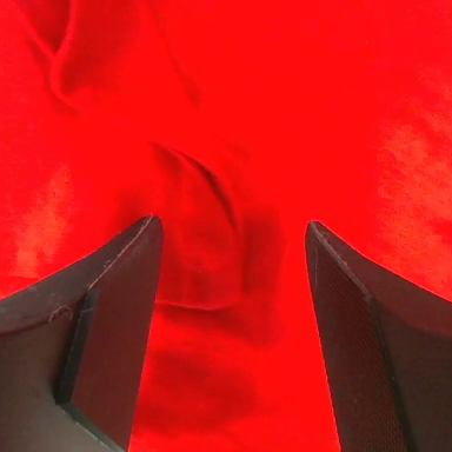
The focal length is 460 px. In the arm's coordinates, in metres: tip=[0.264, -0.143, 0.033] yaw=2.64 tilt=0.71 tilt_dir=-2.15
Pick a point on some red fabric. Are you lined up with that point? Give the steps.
Red fabric: at (386, 62)
Going straight down, the gripper lands at: (227, 216)
Gap right in the image: about 0.055 m
Gap up in the image: about 0.053 m
Image right, in the arm's axes = (cos(yaw), sin(yaw)) = (cos(2.64), sin(2.64)) = (-0.877, 0.481)
Image up, in the arm's axes = (-sin(yaw), cos(yaw)) = (-0.481, -0.877)
Move = gap right * image right + gap up * image up = 0.055 * (-0.877, 0.481) + 0.053 * (-0.481, -0.877) = (-0.074, -0.020) m
Target = tip + move = (0.264, -0.143) + (-0.074, -0.020) = (0.190, -0.163) m
Distance to move = sqrt((-0.074)^2 + (-0.020)^2) = 0.077 m
Lined up (within 0.02 m)? 0.077 >= 0.02, so no
